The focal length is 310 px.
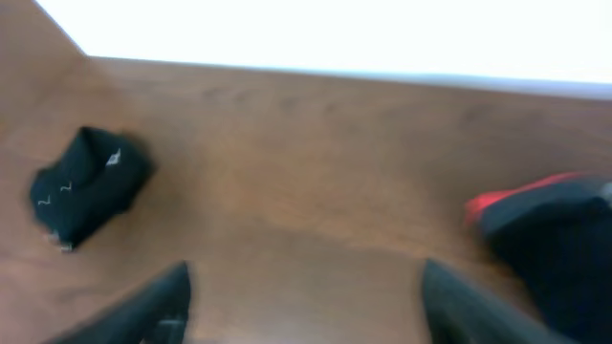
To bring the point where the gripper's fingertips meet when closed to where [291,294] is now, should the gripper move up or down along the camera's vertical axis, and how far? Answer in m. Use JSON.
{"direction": "down", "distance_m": 0.139}

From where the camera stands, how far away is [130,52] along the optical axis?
0.86 meters

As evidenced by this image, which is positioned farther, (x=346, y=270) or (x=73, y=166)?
(x=73, y=166)

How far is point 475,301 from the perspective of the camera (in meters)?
0.07

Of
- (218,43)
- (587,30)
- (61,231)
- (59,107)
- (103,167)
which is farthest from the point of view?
(59,107)

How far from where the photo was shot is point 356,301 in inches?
16.17

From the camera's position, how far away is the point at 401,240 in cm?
44.1

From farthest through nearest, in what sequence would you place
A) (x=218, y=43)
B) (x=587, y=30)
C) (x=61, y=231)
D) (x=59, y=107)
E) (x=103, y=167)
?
1. (x=59, y=107)
2. (x=218, y=43)
3. (x=103, y=167)
4. (x=61, y=231)
5. (x=587, y=30)

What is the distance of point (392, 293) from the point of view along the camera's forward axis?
0.41m

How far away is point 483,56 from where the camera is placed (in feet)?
1.68

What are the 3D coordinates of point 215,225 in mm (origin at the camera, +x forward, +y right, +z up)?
(521, -147, -92)

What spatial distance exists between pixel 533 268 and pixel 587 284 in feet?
0.16

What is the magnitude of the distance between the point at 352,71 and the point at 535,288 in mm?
471

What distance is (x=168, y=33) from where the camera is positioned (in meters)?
0.74

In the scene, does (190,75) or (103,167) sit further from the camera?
(190,75)

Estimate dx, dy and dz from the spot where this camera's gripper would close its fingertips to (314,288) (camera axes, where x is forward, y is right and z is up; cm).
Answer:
(33.7, 1.5, -12.9)

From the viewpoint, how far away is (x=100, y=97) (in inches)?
31.95

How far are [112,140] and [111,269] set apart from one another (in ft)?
0.83

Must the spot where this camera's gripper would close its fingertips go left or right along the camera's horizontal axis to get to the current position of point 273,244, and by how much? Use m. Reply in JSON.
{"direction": "left", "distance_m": 0.045}

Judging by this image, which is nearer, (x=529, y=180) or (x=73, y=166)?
(x=529, y=180)

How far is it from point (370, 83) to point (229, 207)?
0.36 meters

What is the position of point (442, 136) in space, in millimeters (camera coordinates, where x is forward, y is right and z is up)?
(517, 232, 58)

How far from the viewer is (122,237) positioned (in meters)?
0.55

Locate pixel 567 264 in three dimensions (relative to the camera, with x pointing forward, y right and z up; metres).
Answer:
(0.348, 0.299, -0.106)

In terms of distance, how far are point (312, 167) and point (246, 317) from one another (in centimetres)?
25.6

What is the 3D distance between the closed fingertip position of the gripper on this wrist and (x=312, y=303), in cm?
35.8

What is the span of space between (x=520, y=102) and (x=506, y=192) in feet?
0.59
